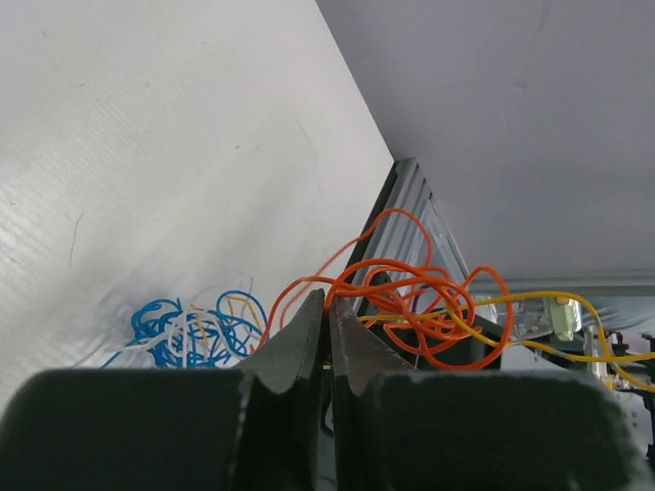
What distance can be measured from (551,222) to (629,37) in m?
0.276

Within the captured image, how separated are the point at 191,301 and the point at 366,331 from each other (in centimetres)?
21.9

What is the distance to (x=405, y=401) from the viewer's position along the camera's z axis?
0.032m

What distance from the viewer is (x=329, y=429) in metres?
0.404

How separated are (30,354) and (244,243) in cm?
16.3

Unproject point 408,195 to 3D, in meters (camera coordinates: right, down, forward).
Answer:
(0.117, -0.083, 0.598)

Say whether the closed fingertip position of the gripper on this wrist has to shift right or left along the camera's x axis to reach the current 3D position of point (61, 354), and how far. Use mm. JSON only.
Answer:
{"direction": "left", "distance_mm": 148}

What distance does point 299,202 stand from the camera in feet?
1.295

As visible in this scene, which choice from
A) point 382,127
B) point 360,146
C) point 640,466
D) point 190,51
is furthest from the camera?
point 382,127

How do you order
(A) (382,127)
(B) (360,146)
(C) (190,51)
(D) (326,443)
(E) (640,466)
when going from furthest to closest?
1. (A) (382,127)
2. (B) (360,146)
3. (D) (326,443)
4. (C) (190,51)
5. (E) (640,466)

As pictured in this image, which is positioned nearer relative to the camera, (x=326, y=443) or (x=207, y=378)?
(x=207, y=378)

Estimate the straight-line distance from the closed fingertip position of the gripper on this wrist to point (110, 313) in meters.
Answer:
0.164

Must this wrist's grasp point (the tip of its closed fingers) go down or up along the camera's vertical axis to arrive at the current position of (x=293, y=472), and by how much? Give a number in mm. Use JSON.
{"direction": "down", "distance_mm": 20}

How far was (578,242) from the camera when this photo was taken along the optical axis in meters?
0.630

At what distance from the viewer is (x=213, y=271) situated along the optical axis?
0.308m

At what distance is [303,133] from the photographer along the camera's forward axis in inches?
15.95

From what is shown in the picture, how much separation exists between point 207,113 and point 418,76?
1.046 feet

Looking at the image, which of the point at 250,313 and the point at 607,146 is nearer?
the point at 250,313

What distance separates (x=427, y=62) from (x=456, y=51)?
38 mm

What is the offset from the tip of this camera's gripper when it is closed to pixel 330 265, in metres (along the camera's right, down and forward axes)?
(0.002, -0.003, 0.280)

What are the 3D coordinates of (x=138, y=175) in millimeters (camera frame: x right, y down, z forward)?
(-126, -50, 263)

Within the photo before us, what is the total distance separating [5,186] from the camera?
0.205m

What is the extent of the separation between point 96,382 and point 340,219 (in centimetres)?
42.1

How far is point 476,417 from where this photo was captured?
3.1cm

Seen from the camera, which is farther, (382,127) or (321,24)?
(382,127)

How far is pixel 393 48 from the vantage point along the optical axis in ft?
1.651

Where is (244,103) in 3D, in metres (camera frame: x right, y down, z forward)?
(-0.074, -0.127, 0.342)
